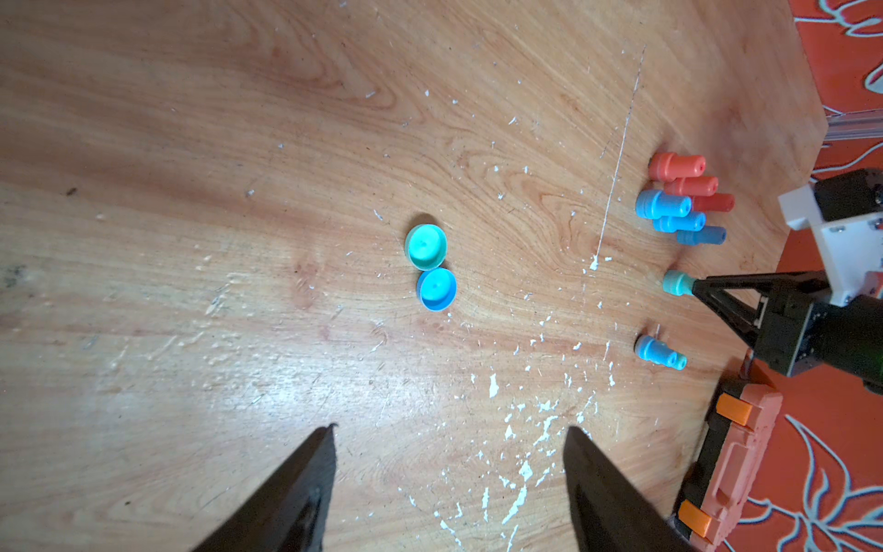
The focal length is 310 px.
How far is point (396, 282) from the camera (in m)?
0.190
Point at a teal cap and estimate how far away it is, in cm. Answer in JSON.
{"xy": [427, 246], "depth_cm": 19.2}
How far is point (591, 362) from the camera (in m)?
0.317
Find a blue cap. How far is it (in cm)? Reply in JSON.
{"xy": [436, 290], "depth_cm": 20.2}
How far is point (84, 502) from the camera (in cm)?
13.5
